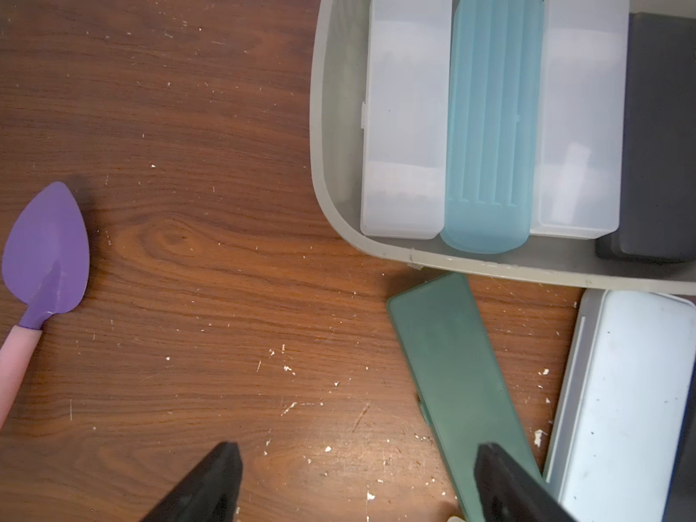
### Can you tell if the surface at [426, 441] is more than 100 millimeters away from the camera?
Yes.

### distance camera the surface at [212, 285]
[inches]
~10.3 inches.

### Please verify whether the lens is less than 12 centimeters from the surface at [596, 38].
No.

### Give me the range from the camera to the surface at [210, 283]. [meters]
~0.263 meters.

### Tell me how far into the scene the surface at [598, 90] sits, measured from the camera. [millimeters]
~250 millimeters.

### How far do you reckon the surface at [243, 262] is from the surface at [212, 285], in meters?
~0.033 meters.

